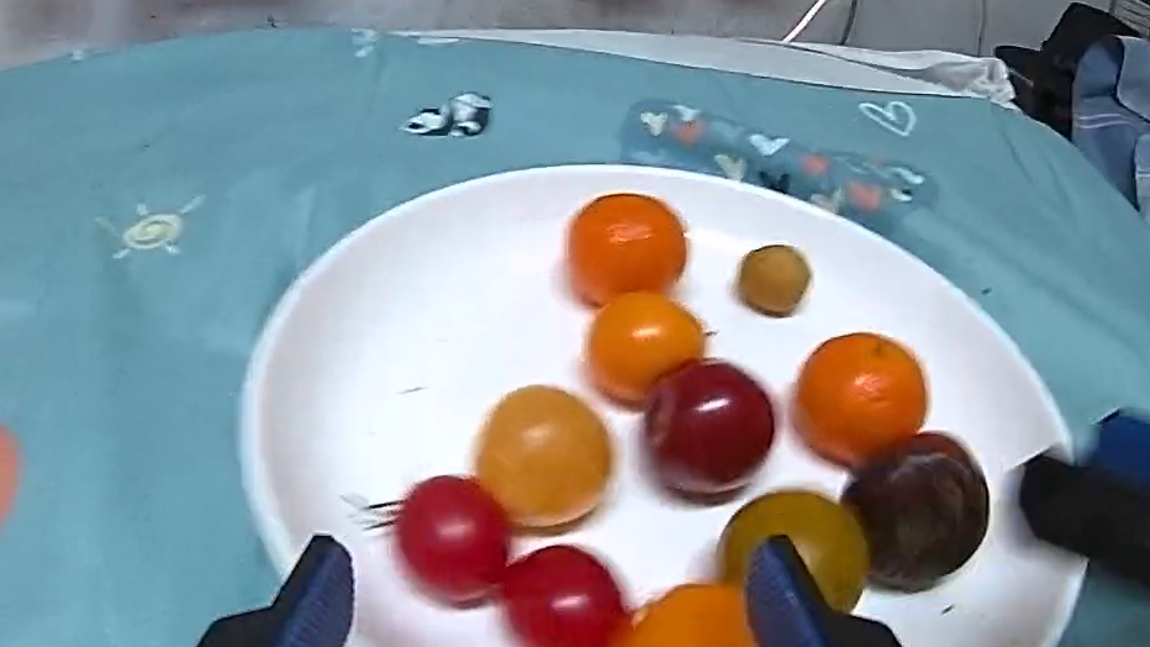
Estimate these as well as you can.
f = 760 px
To get the fruits over to the white plate located at (351, 358), would it have to go right or left in the image? left
Is the fruits broader than 2 inches? no
